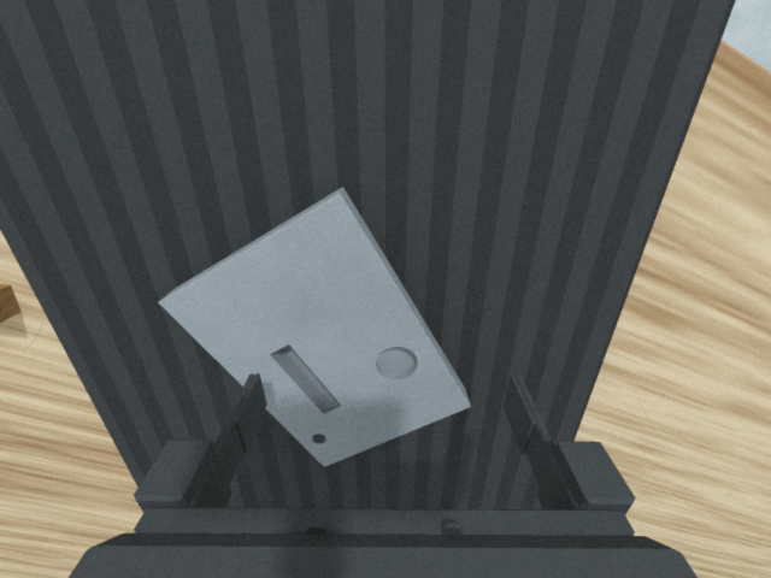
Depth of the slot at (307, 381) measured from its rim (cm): 1.0 centimeters
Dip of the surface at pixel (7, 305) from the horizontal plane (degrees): 90°
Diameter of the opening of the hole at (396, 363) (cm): 2.0 centimeters
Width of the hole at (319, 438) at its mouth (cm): 0.8 centimeters
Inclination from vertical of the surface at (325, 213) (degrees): 90°
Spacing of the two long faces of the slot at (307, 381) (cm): 1.1 centimeters
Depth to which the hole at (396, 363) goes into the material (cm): 0.5 centimeters
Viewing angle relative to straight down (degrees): 27°
